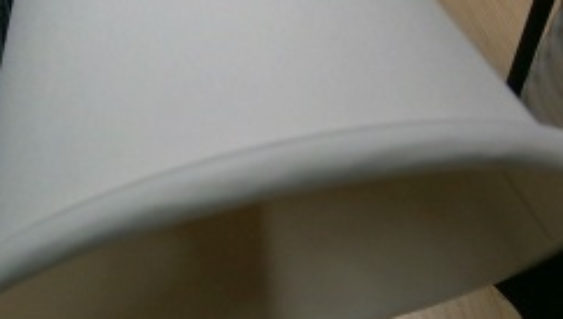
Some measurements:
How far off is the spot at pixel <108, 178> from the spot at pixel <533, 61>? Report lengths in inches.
7.9
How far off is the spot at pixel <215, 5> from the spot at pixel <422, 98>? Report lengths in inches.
0.9
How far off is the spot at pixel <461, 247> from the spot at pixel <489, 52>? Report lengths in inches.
9.9
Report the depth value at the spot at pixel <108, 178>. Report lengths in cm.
4.1
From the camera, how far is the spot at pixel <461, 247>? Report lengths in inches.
3.6
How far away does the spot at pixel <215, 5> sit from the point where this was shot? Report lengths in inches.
2.1
